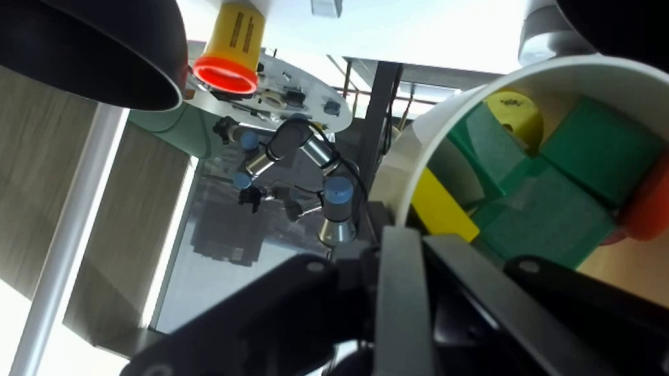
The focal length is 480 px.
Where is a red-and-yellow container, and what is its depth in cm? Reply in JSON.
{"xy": [226, 64], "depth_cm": 35.6}
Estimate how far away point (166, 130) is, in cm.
309.9
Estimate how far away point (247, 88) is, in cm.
38.5
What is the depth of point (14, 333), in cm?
250.7
